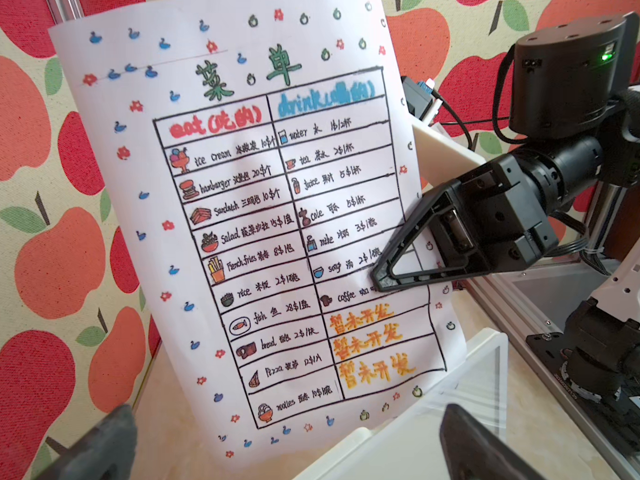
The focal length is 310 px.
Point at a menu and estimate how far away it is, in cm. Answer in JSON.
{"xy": [237, 93], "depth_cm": 16.9}
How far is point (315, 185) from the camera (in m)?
0.18
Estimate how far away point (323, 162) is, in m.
0.18
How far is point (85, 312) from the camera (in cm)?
49.3
